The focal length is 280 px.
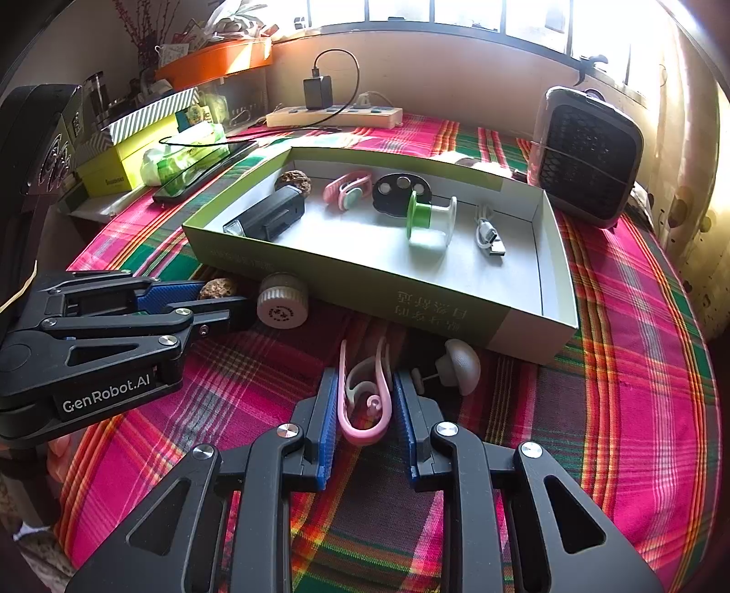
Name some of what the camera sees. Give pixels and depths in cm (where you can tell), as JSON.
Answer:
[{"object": "USB cable", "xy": [489, 235]}, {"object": "pink clip", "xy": [365, 402], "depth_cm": 12.0}, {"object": "white ribbed cap", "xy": [282, 301], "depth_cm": 13.2}, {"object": "green-sided cardboard box", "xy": [347, 288], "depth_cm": 13.7}, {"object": "grey mushroom-shaped knob", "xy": [459, 365], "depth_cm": 11.0}, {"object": "small heater", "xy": [589, 155]}]

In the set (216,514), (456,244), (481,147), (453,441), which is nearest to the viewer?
(216,514)

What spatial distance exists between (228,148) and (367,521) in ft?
1.592

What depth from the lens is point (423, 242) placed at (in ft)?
0.621

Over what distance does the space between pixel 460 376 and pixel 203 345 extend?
137 millimetres

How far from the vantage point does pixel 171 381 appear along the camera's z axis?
0.255 feet

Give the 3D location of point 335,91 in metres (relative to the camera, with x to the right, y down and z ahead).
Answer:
(-0.061, -0.482, 0.492)

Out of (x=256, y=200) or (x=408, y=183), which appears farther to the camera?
(x=256, y=200)

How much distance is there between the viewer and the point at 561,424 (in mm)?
107

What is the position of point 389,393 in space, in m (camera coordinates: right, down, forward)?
(0.011, 0.037, 0.114)

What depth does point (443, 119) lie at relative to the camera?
44.0cm

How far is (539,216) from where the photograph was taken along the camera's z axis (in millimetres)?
184

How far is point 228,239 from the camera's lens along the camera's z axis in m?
0.145

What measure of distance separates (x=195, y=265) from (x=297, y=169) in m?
0.143

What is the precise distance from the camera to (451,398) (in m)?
0.122

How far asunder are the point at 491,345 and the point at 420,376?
39 millimetres

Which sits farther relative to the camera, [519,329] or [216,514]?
[519,329]

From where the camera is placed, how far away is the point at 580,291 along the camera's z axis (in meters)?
0.160
